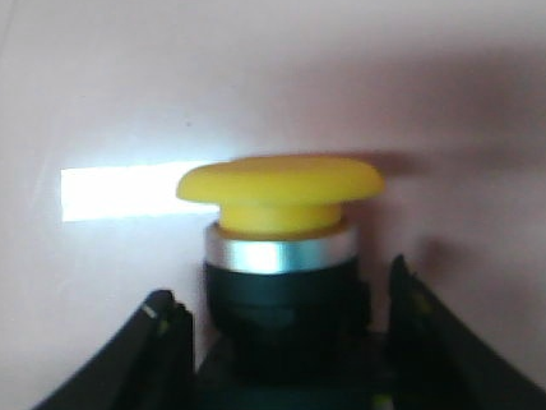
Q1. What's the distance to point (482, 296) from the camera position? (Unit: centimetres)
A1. about 14.0 cm

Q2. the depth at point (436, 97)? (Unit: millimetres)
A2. about 138 mm

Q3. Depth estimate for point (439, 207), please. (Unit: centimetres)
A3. about 14.0 cm

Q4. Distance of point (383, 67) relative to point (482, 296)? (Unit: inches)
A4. about 2.2 in

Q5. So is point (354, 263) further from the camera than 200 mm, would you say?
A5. nope

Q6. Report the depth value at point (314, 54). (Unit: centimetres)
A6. about 13.9 cm

